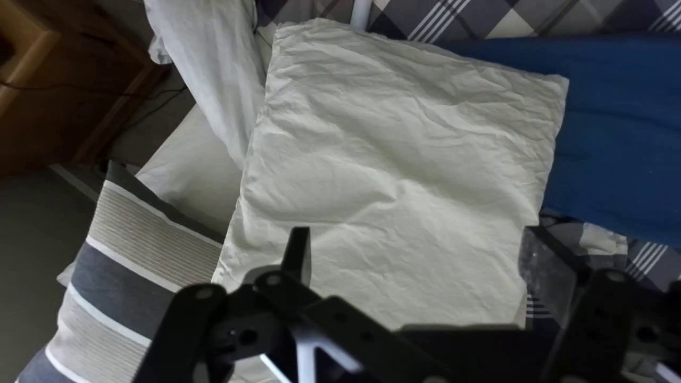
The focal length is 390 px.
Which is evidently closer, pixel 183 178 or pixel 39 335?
pixel 183 178

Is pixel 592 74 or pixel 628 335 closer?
pixel 628 335

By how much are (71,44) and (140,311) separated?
558mm

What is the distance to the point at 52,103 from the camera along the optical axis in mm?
883

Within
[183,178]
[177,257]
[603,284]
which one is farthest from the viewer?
[183,178]

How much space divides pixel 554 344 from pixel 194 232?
58.2 centimetres

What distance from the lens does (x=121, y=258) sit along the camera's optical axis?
1.895 feet

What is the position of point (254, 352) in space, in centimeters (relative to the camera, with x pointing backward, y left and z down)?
(-11.5, 2.6, 4.7)

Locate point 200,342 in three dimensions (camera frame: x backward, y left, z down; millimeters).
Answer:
(-90, 32, 34)

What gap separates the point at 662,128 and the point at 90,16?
4.444 feet

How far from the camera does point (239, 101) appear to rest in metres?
0.612

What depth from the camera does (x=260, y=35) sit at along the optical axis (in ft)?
2.174

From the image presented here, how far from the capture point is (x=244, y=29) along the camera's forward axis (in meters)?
0.620

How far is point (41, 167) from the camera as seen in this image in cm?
114.6

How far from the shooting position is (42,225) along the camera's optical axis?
3.456ft

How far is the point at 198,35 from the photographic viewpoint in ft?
2.006

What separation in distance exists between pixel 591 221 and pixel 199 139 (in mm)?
698

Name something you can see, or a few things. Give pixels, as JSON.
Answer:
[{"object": "white pillow", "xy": [404, 159]}]
